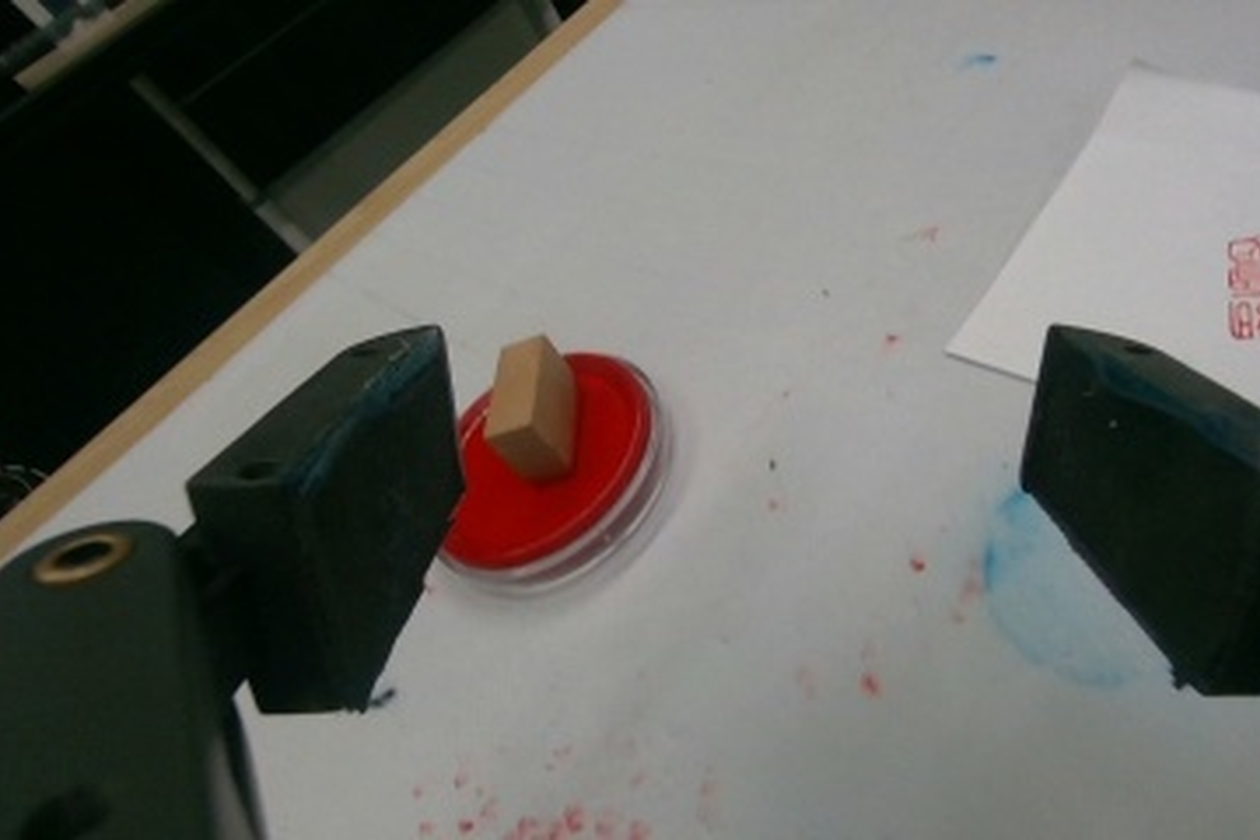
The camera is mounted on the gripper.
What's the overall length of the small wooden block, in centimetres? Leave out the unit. 4.0
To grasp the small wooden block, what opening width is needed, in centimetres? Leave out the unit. 2.4
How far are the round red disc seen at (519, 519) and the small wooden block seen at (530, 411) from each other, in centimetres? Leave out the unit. 3.2
